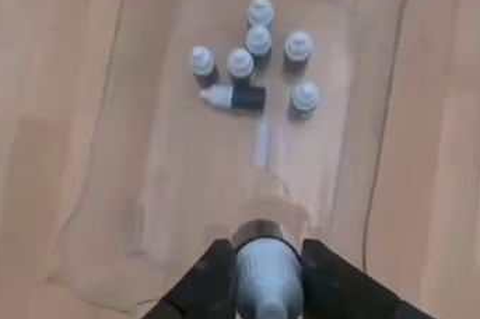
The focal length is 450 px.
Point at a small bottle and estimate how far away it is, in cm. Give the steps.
Location: (258, 44)
Edges: (258, 25), (258, 69)
Size in the image = 69 - 25 = 44 px
Physical size: about 3.4 cm
Depth = focal length * physical size / size in the image = 450 * 3.4 / 44 = 34.8 cm
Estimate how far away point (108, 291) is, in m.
0.360
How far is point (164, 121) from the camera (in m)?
0.362
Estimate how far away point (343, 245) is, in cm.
34.0
